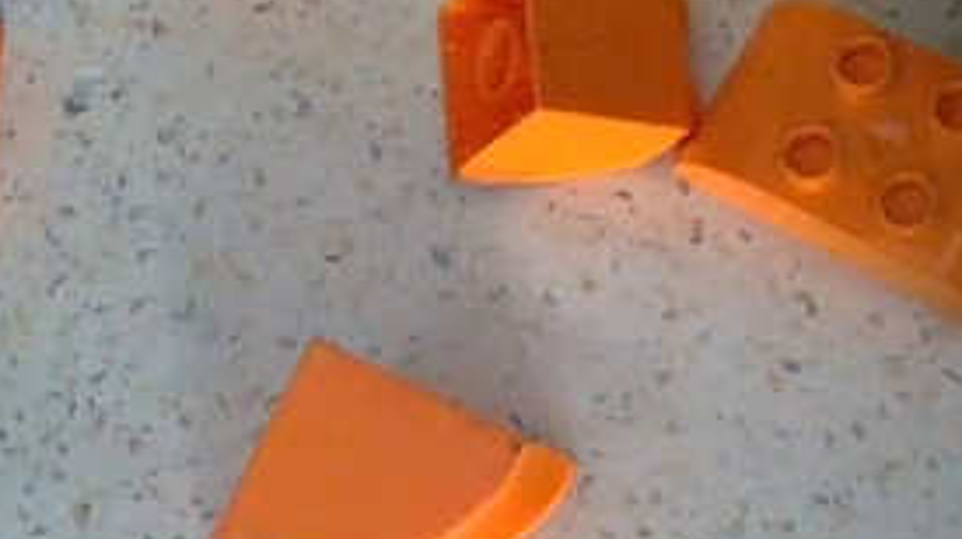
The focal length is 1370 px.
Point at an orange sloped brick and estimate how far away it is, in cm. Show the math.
Pixel: (935, 176)
Edge pixels: (850, 260), (951, 60)
Size in the image = √((951 - 850)² + (260 - 60)²) = 224 px
True size ≈ 3.4 cm
Depth = focal length · true size / size in the image = 1370 · 3.4 / 224 = 20.8 cm
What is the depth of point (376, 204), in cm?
24.2
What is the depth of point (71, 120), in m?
0.26
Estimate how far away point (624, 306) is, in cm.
22.9
